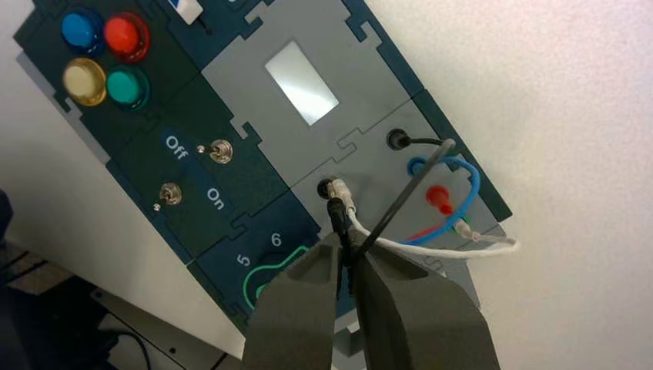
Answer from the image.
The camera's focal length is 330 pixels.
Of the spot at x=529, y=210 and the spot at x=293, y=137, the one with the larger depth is the spot at x=529, y=210.
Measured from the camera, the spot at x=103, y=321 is 474 mm away.
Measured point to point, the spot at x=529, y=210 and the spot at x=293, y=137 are 218 mm apart.
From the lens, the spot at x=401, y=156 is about 209 mm away.
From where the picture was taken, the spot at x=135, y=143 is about 237 mm away.
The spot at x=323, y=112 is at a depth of 211 mm.
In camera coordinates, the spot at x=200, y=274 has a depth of 253 mm.
